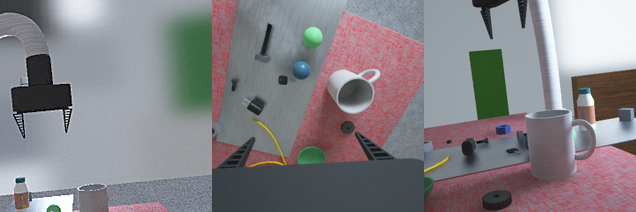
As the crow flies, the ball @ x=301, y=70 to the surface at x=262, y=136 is 9 inches.
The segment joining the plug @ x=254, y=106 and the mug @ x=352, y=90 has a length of 10 inches.
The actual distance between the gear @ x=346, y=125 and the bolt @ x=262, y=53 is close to 12 inches.
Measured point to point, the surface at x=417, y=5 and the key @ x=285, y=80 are 52 inches apart.
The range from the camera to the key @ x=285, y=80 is 15 inches.
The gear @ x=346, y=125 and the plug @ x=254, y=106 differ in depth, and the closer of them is the plug.
